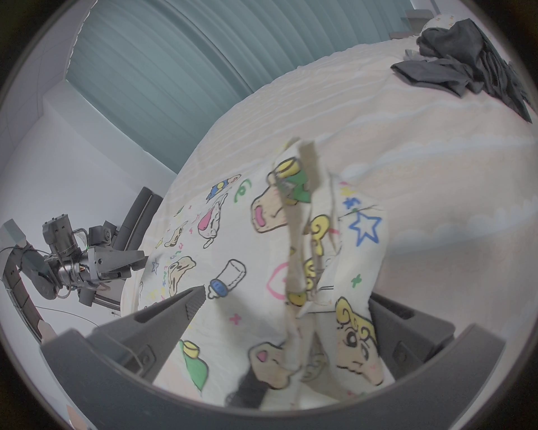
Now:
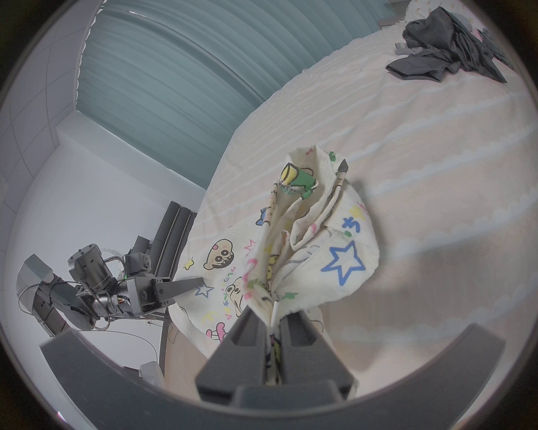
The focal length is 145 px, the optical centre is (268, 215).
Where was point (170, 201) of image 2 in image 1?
[142, 187]
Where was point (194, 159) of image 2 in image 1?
[172, 144]
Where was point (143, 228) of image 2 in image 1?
[111, 213]
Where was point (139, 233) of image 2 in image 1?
[106, 217]
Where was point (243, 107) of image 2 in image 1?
[228, 97]
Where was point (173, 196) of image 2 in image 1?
[146, 182]
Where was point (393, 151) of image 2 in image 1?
[387, 183]
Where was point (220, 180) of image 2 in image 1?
[184, 175]
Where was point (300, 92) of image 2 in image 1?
[286, 87]
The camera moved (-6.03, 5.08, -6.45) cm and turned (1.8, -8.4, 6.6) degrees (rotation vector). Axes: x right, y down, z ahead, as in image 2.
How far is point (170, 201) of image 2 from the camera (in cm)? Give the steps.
Same point in image 1: (142, 187)
Lens distortion: too large to triangulate
Depth ≈ 184.6 cm
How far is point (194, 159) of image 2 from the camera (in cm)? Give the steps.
Same point in image 1: (172, 144)
Lens distortion: too large to triangulate
Depth ≈ 180.5 cm
